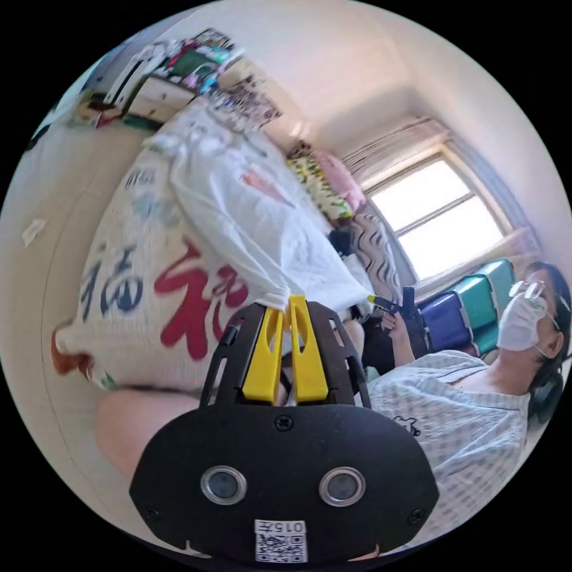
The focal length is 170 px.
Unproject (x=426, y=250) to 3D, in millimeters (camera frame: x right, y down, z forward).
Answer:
(1558, -462, 1472)

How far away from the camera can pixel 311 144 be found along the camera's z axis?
168.7 cm

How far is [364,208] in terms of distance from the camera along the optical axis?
168.6 centimetres

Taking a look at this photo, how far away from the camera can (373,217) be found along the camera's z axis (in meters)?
1.408

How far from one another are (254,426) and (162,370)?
0.152 m

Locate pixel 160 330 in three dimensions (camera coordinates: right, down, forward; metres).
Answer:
(-0.127, 0.039, 0.132)

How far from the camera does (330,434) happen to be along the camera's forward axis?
41 mm

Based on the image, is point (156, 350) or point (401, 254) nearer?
point (156, 350)

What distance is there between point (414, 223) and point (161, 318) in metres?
2.292

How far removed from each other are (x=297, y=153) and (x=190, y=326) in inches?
90.63

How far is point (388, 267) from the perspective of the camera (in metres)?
1.169

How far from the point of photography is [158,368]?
0.127 meters

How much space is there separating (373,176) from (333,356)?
2.396m

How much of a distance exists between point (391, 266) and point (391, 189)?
136.0cm

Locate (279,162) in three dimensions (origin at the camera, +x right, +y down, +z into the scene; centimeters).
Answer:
(-8.5, -106.7, 113.7)

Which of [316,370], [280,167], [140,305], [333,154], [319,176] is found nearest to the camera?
[316,370]

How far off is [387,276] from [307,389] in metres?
1.311

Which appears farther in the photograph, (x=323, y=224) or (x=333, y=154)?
(x=333, y=154)

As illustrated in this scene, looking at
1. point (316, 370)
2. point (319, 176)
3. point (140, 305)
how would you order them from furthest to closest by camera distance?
point (319, 176) > point (140, 305) > point (316, 370)

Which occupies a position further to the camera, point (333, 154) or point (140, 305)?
point (333, 154)

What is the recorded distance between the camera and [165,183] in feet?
0.692

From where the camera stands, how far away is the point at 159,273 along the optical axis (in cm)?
15.2

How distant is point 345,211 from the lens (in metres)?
1.409
